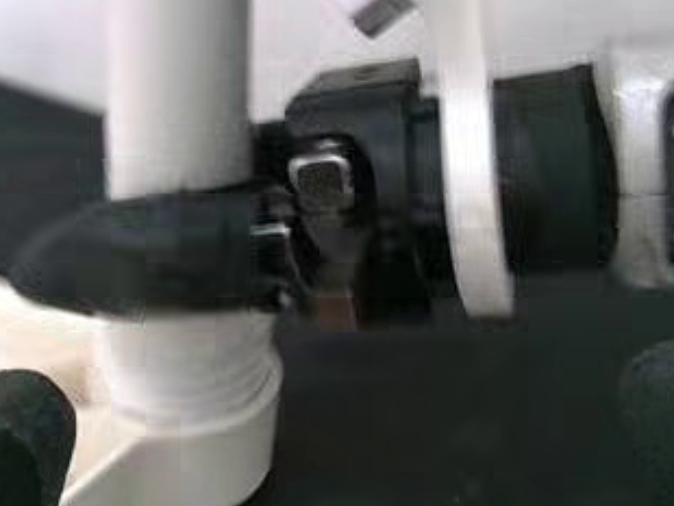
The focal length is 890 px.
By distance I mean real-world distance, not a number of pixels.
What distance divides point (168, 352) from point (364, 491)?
0.289 ft

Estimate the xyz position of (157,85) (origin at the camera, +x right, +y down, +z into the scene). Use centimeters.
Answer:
(-4.1, -3.9, 20.5)

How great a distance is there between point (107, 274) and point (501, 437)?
6.12 inches

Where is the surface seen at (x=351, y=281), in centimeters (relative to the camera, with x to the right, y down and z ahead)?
(0.3, 0.7, 20.4)

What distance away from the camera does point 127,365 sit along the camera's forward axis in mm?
237

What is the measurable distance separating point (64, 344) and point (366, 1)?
0.154 metres

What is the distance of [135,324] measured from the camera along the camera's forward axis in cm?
22.9

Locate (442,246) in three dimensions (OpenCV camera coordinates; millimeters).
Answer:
(24, -1, 202)

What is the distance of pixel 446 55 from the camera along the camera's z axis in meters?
0.194

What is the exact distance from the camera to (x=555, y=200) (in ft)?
0.641

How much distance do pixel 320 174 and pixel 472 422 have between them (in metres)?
0.145

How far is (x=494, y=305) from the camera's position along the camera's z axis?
0.667 ft

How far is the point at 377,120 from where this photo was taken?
200 millimetres

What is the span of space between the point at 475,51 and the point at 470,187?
0.029 m

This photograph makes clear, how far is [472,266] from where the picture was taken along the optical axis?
19.7 cm

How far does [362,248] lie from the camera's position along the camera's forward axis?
0.665ft

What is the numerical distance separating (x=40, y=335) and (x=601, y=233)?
0.594 feet

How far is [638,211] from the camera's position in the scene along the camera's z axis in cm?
19.6
